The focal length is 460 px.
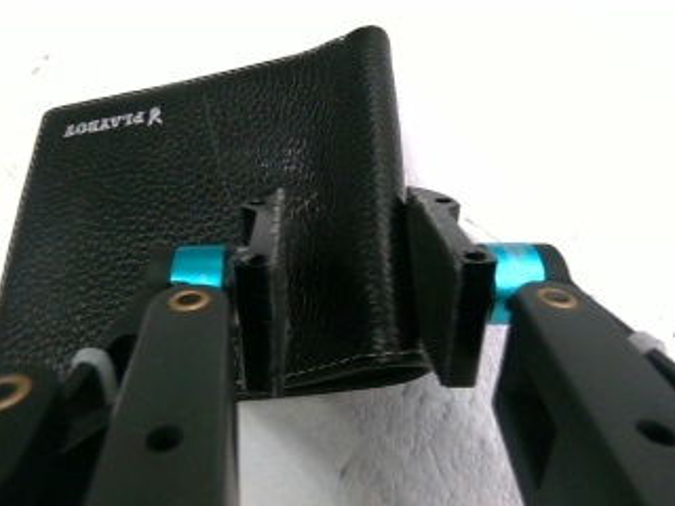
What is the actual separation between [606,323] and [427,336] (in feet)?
0.10

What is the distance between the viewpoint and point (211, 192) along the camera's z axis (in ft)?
0.38

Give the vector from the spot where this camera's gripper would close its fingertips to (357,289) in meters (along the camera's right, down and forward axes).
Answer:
(0.002, 0.001, -0.019)

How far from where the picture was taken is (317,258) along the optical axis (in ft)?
0.33

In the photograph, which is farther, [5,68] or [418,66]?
[5,68]

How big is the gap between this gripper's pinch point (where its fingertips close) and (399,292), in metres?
0.02

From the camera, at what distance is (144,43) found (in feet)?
0.55

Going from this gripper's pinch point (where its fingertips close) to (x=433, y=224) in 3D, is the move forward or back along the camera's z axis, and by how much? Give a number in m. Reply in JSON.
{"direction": "back", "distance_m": 0.024}

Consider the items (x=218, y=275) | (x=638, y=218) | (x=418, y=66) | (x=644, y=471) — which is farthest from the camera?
(x=418, y=66)

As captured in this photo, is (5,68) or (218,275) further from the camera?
(5,68)

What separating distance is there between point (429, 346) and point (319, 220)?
37 millimetres

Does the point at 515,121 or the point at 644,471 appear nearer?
the point at 644,471

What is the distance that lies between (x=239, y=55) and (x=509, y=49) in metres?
0.09

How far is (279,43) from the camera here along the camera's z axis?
0.517 ft

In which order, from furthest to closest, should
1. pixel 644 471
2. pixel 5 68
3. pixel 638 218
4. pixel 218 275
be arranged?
pixel 5 68 → pixel 638 218 → pixel 218 275 → pixel 644 471

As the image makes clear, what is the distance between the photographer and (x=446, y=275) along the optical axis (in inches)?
3.20

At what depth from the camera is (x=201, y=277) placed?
83 millimetres

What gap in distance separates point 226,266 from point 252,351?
0.02 m

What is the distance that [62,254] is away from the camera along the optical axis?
113 mm

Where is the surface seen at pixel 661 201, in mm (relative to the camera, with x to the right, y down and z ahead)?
(81, -13, 119)

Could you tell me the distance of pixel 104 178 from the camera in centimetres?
12.5

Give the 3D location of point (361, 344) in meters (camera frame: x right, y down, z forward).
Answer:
(0.005, 0.018, 0.089)

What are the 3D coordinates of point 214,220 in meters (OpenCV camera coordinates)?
(-0.030, -0.008, 0.111)

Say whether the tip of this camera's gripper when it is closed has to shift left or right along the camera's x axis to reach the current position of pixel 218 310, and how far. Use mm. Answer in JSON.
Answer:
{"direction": "left", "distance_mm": 20}

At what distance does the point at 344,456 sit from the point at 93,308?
0.07m

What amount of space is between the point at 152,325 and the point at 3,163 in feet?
0.43

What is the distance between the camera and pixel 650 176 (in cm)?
12.2
